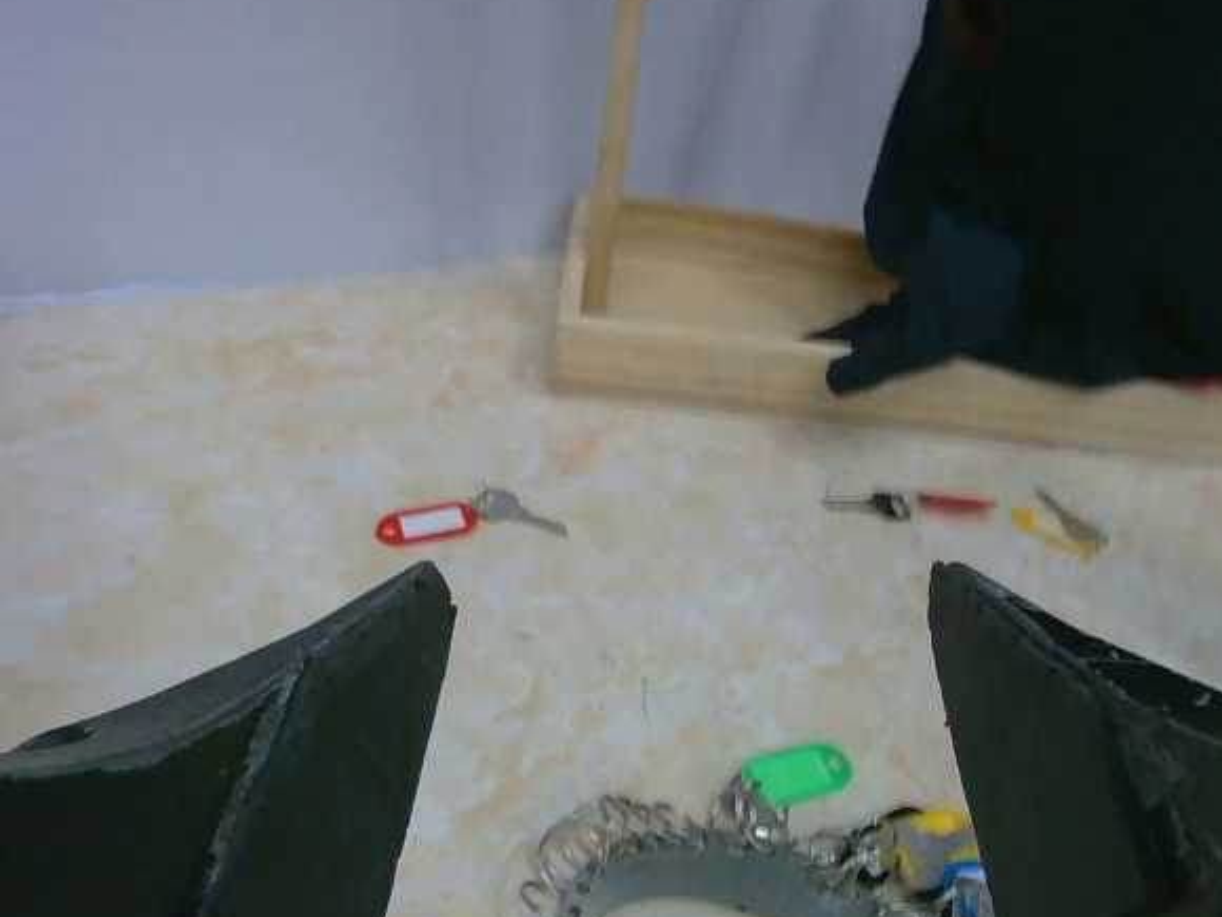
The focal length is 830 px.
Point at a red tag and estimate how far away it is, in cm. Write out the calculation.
Pixel: (443, 521)
Opposite edges: (375, 533), (477, 516)
Size in pixels = sqrt((477 - 375)**2 + (533 - 516)**2) = 103 px
True size ~ 4.9 cm
Distance from the camera = focal length * true size / size in pixels = 830 * 4.9 / 103 = 39.5 cm
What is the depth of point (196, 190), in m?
0.524
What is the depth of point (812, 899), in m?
0.290
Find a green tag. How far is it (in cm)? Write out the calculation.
Pixel: (797, 774)
Opposite edges: (790, 749), (805, 799)
Size in pixels = sqrt((805 - 790)**2 + (799 - 749)**2) = 52 px
True size ~ 2.0 cm
Distance from the camera = focal length * true size / size in pixels = 830 * 2.0 / 52 = 31.9 cm
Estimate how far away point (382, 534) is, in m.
0.400
